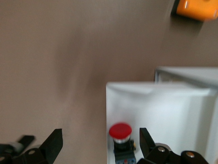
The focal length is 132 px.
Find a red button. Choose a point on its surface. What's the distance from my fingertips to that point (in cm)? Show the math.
Where the fingertips would meet: at (101, 130), depth ≈ 16.4 cm
Red button: at (119, 131), depth ≈ 22.3 cm
Ahead = object depth − fingertip depth = 22.3 − 16.4 = 5.9 cm
Right of the fingertips ≈ 2.8 cm
Down from the fingertips ≈ 2.3 cm
Straight-line distance = √(ahead² + right² + down²) = √(5.9² + 2.8² + 2.3²) = 6.9 cm
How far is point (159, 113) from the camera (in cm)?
23.9
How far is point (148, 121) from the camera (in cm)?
24.3
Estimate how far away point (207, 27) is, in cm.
33.9
